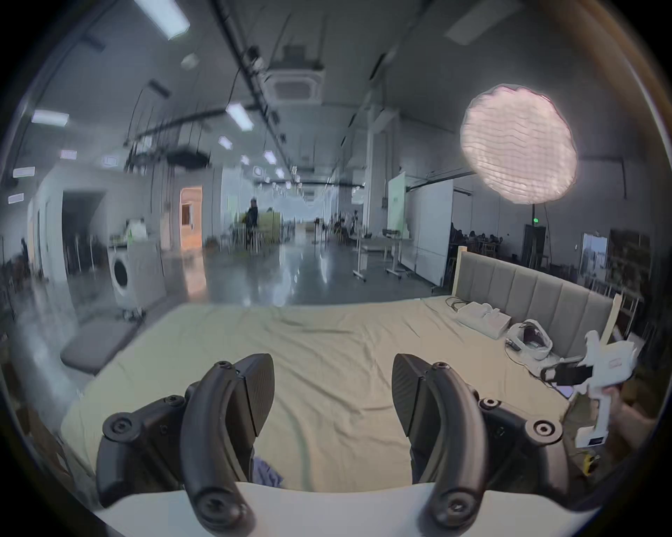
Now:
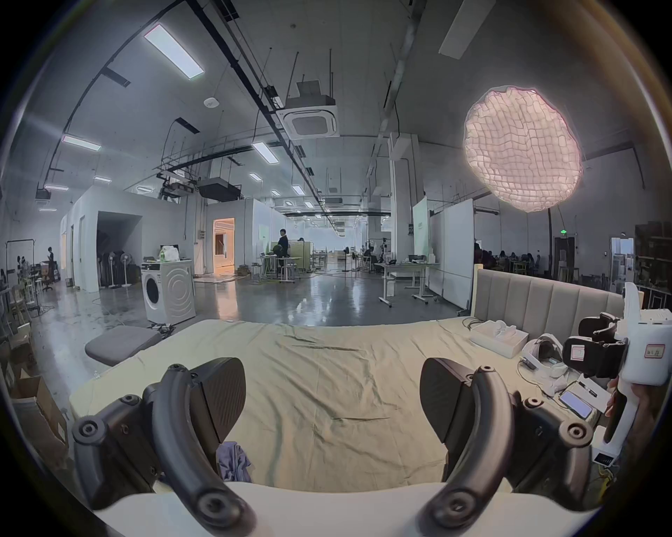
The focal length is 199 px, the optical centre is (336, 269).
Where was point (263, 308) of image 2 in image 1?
[233, 284]
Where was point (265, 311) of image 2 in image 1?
[235, 287]
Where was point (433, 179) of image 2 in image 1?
[410, 155]
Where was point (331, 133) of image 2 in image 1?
[313, 100]
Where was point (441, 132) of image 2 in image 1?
[424, 111]
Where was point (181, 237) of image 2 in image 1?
[147, 211]
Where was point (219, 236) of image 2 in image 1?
[186, 207]
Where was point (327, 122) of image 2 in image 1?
[311, 88]
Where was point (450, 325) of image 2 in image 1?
[436, 305]
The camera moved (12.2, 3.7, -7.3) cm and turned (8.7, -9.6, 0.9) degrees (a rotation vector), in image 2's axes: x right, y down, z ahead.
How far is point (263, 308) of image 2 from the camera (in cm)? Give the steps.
Match in image 1: (233, 284)
Lens distortion: too large to triangulate
Depth by eye ~ 317.9 cm
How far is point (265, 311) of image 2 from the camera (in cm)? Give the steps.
Match in image 1: (235, 287)
Lens distortion: too large to triangulate
Depth by eye ~ 305.2 cm
